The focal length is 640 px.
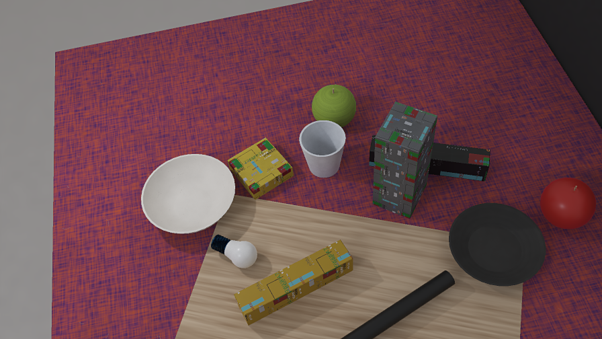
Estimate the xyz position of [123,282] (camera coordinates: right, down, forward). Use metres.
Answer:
(-0.281, 0.178, 1.013)

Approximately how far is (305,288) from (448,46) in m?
0.59

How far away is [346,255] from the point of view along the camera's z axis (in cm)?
96.5

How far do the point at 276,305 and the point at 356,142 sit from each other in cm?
34.1

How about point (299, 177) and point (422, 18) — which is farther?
point (422, 18)

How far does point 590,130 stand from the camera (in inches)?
44.03

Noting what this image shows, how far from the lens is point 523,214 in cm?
100.6

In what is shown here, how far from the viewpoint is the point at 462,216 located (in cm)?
101.4

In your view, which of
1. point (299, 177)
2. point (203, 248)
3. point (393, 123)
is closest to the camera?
point (393, 123)

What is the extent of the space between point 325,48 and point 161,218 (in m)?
0.48

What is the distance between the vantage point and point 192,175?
1106mm

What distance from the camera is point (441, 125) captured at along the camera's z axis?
1.15 m

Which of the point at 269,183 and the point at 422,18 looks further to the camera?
the point at 422,18

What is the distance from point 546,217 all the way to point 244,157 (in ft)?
1.64

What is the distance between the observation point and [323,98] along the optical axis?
3.651 feet

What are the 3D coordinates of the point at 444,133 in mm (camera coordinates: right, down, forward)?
(255, -64, 1137)

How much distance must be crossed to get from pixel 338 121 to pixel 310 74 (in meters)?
0.17

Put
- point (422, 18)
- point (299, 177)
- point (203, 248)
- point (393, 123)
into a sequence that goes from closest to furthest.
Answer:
point (393, 123)
point (203, 248)
point (299, 177)
point (422, 18)

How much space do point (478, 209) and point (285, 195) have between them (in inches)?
12.44

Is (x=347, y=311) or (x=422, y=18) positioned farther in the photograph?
(x=422, y=18)

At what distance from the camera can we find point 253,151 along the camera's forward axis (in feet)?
3.64

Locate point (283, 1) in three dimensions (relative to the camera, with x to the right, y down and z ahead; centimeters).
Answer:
(-7.5, -70.8, 270.6)

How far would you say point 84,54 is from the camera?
132.0 cm
